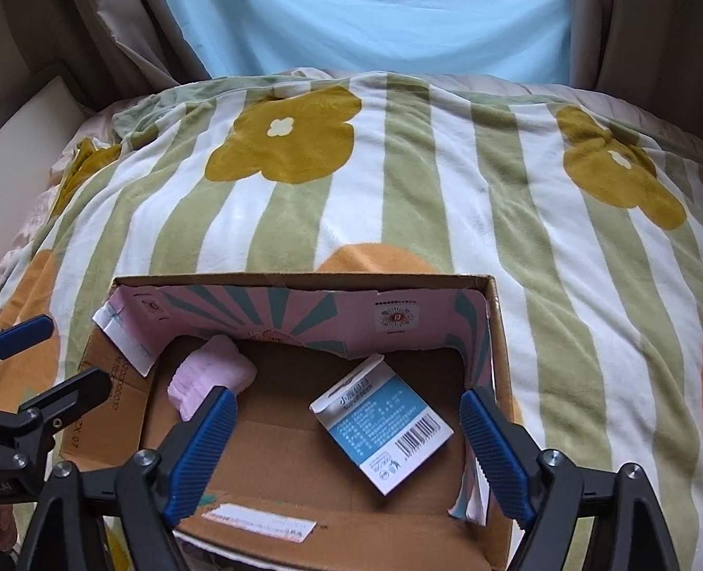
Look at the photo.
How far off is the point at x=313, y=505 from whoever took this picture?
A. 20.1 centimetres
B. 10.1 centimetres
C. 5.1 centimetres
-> A.
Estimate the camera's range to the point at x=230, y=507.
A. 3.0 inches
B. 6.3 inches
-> B.
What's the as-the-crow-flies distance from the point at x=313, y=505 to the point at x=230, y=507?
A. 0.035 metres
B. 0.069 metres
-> B.
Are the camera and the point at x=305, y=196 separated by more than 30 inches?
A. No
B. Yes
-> A.
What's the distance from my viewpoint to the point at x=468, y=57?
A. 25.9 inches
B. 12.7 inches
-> A.
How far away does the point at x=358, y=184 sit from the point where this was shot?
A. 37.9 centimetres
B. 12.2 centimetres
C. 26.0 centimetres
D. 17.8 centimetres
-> A.
